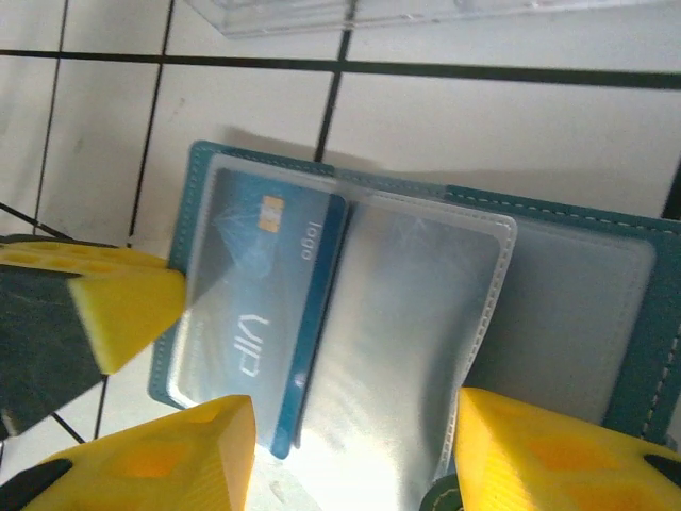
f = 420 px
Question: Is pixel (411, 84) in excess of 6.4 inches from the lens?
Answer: no

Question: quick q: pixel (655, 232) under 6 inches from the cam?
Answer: yes

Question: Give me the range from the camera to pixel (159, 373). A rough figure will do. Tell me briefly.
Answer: Along the camera's viewing axis, pixel (159, 373) is 6 inches out.

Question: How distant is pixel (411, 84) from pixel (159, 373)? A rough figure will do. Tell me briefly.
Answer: Pixel (411, 84) lies at a distance from pixel (159, 373) of about 5 inches.

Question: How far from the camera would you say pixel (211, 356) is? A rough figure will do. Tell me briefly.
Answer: The estimated depth of pixel (211, 356) from the camera is 6 inches.

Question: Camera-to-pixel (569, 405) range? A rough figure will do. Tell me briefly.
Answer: The camera is separated from pixel (569, 405) by 4 inches.

